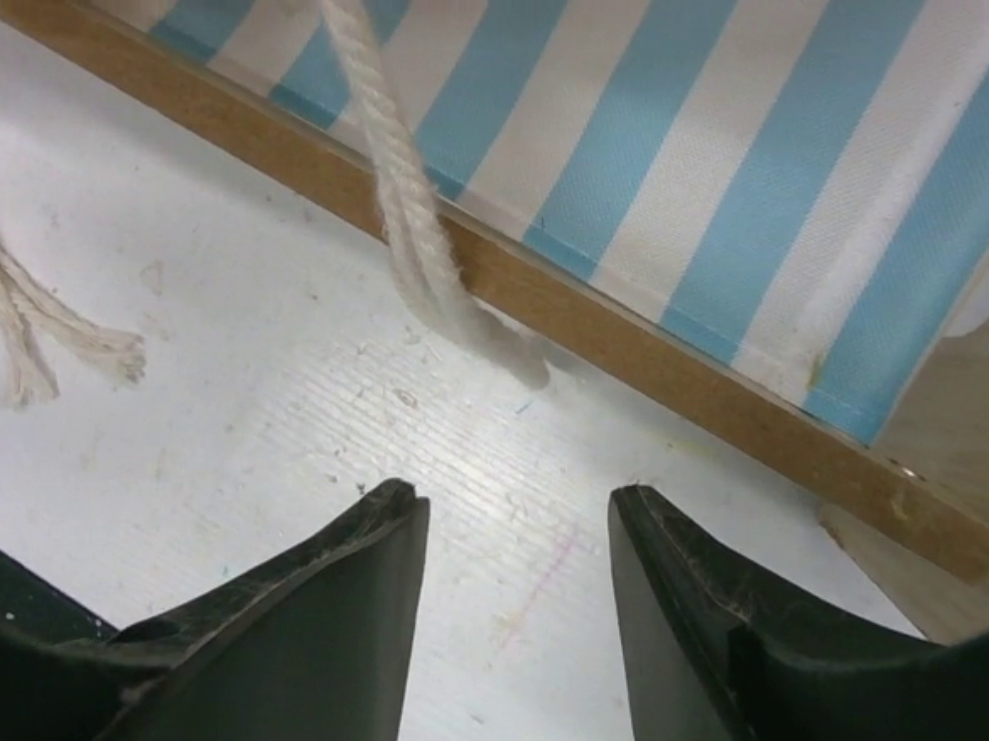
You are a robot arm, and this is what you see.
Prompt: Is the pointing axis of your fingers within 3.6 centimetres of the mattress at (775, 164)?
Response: no

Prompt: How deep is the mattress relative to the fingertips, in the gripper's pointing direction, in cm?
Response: 8

